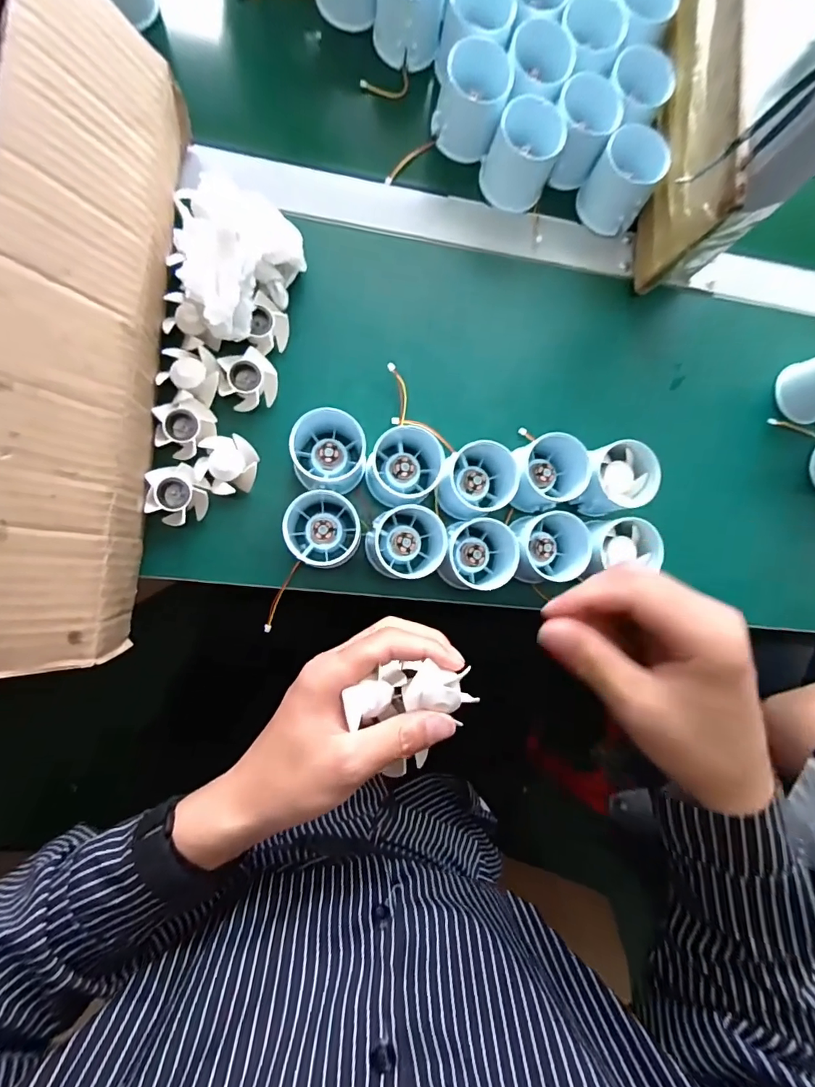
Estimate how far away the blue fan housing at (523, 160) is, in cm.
38.0
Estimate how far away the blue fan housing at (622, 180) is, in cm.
39.4
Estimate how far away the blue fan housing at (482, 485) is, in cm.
36.2
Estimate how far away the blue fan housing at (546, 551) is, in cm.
36.2
